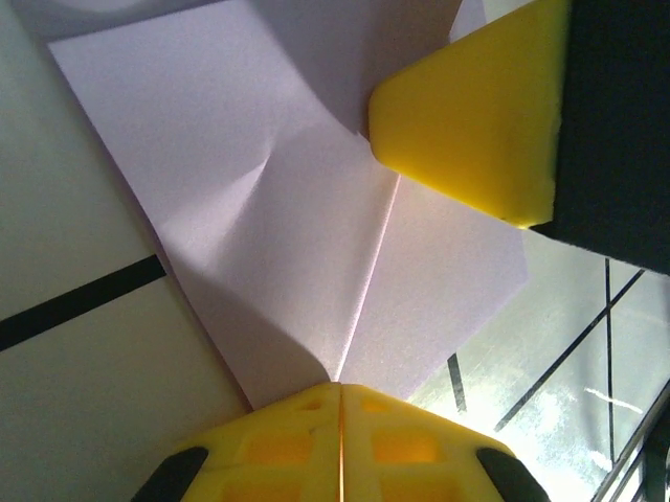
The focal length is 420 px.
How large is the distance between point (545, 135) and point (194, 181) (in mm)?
56

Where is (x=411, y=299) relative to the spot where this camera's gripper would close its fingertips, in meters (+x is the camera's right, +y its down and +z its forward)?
(0.019, -0.022, 0.013)

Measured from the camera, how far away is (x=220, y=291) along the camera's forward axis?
2.99 inches

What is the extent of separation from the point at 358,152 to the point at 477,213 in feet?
0.153

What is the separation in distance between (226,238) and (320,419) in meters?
0.037

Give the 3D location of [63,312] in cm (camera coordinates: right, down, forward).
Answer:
(-4.1, 0.9, 6.2)

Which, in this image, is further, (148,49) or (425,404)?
(425,404)

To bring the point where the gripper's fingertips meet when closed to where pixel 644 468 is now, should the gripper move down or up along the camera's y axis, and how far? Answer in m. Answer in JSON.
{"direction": "down", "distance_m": 0.099}

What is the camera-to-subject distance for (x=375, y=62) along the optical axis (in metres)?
0.088

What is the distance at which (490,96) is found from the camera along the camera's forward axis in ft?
0.213

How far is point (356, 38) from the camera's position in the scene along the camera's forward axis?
0.277 ft

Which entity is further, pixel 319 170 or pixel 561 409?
pixel 561 409

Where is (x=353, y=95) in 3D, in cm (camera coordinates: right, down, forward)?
(0.4, -3.3, 8.6)

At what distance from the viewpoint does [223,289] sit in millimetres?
76

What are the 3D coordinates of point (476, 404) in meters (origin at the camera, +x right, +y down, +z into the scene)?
(0.046, 0.049, 0.133)

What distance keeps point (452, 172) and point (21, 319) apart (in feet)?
0.237

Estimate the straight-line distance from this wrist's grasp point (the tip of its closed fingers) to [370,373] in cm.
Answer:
1.2

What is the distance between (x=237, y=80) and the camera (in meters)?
0.072

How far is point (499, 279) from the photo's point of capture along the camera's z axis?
0.129m

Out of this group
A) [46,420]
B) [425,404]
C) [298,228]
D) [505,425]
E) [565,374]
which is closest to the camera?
[46,420]

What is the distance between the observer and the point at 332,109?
0.084 m

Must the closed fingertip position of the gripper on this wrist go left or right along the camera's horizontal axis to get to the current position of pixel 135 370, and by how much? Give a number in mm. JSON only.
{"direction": "left", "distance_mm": 35}

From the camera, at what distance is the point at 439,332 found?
0.115m

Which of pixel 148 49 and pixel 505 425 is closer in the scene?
pixel 148 49

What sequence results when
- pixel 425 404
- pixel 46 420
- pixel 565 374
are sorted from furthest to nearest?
pixel 565 374 → pixel 425 404 → pixel 46 420

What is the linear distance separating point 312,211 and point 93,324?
0.044 metres

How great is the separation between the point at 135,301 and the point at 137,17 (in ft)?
0.144
